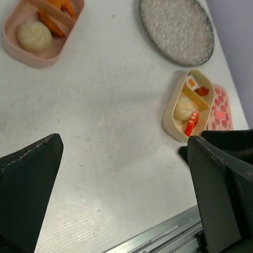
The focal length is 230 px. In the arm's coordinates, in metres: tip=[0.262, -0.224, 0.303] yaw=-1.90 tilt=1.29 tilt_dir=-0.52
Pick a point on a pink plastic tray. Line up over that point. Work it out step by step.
Pink plastic tray: at (36, 62)
Going straight down, the gripper lands at: (36, 174)
Error right in the picture: about -0.031 m
Error up in the picture: about 0.187 m
Picture right, in the arm's axes = (cos(yaw), sin(yaw)) = (cos(-1.90), sin(-1.90)) = (-0.323, -0.946)
Picture up, in the arm's axes = (-sin(yaw), cos(yaw)) = (0.946, -0.323)
Move = error right * picture right + error up * picture up = -0.031 * (-0.323, -0.946) + 0.187 * (0.946, -0.323) = (0.187, -0.031) m
Target = tip + move = (0.262, -0.224) + (0.187, -0.031) = (0.449, -0.255) m
Distance to move = sqrt(0.187^2 + (-0.031)^2) = 0.190 m
Already lined up (within 0.02 m)? 0.190 >= 0.02, so no
